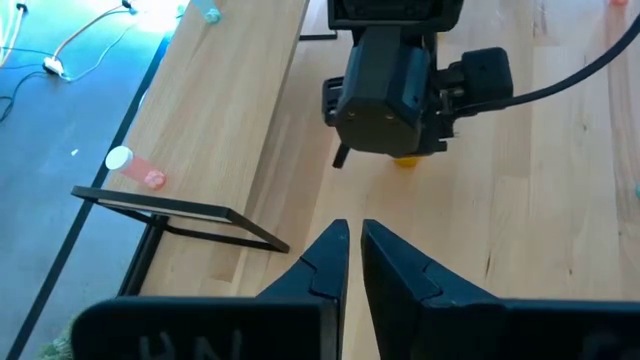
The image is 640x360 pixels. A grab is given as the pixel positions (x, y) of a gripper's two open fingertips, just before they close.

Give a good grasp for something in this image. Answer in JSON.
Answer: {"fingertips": [[124, 188], [151, 151]]}

